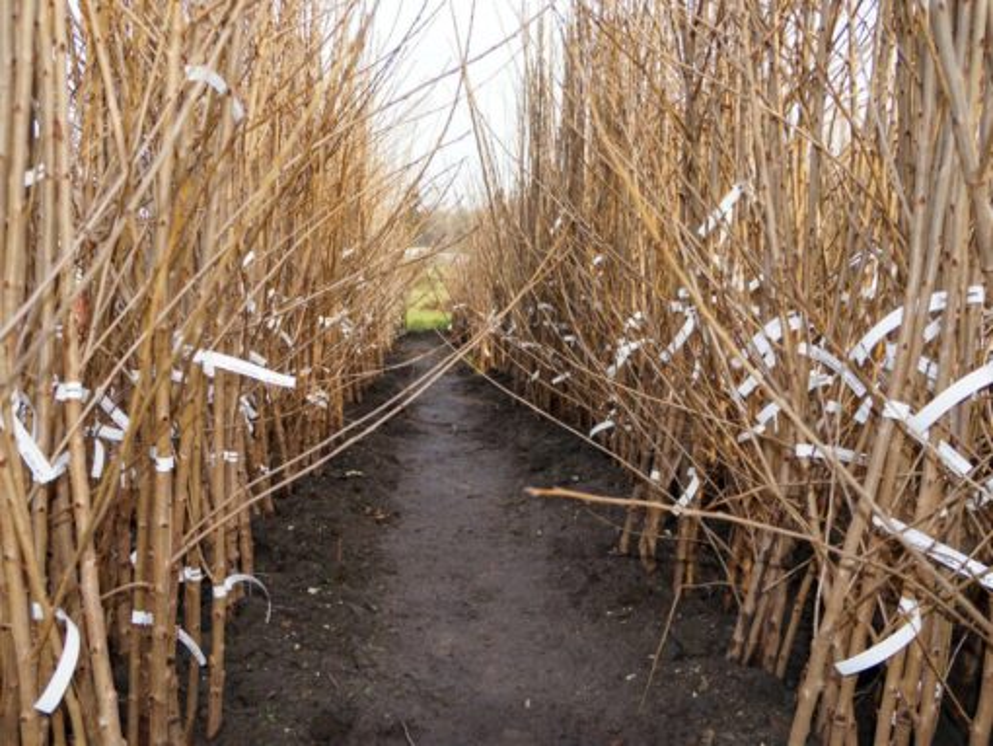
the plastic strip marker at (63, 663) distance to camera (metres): 2.03
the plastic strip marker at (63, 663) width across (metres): 0.03
